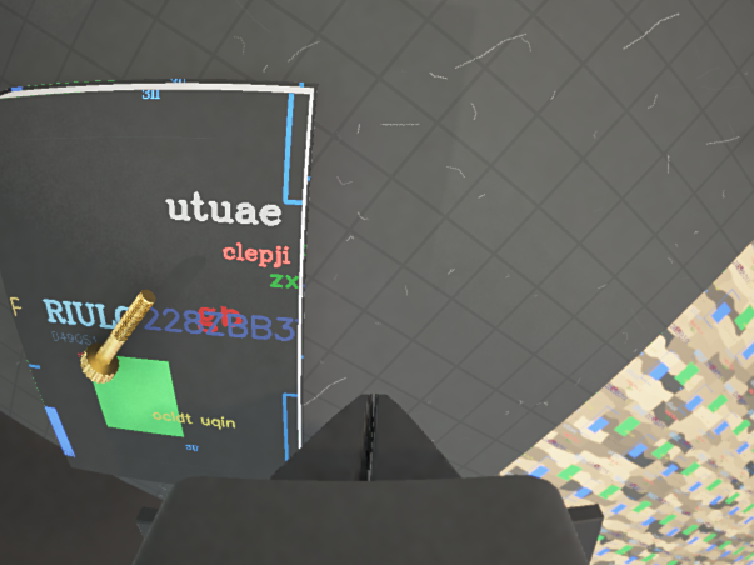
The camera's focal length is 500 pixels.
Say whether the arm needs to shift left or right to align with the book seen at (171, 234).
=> Left.
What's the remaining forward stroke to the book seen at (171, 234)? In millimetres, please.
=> About 38 mm.
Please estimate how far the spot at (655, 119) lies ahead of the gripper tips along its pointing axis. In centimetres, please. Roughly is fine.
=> About 7 cm.
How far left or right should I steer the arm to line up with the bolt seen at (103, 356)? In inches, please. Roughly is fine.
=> 5 in left.
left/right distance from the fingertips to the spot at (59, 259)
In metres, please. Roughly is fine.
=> 0.15 m left.
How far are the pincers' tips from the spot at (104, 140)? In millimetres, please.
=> About 148 mm.
